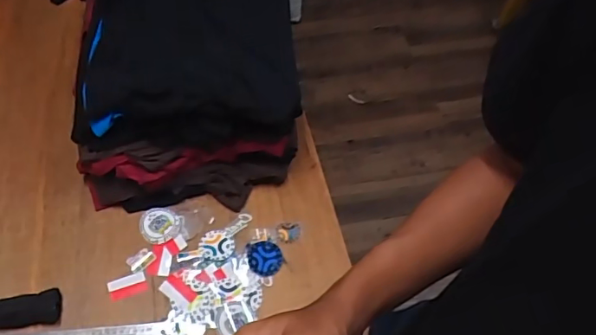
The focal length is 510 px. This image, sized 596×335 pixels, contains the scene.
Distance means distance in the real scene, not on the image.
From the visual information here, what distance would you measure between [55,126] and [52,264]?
0.289 meters

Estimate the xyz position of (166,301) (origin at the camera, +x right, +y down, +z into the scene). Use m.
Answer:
(-0.196, 0.201, 0.752)

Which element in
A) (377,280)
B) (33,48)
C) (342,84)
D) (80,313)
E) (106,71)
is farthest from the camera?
(342,84)

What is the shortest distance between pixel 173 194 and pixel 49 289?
9.26 inches

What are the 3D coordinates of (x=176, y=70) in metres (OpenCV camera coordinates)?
(-0.187, -0.149, 0.779)

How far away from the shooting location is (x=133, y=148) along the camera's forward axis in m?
0.767

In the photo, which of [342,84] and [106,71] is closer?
[106,71]

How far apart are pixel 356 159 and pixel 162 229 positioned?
1183mm

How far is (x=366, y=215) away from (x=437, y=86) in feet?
2.307

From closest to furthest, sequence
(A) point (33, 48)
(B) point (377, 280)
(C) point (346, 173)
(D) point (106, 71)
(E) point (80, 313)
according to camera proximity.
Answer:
(B) point (377, 280) < (E) point (80, 313) < (D) point (106, 71) < (A) point (33, 48) < (C) point (346, 173)

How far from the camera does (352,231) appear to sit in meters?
1.728

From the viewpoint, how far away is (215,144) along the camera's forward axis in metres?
0.799

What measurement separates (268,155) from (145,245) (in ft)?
0.806

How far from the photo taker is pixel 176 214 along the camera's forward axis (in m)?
0.822

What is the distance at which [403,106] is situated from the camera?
2077 millimetres

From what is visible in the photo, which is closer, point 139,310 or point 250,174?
point 139,310

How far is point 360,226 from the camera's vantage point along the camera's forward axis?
5.699 feet

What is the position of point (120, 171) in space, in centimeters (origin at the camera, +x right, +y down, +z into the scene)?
(-27.5, 0.7, 77.8)

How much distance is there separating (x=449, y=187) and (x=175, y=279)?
1.499ft

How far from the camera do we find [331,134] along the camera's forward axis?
1952 mm

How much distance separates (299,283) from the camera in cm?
79.0

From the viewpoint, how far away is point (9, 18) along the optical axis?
101.5 centimetres
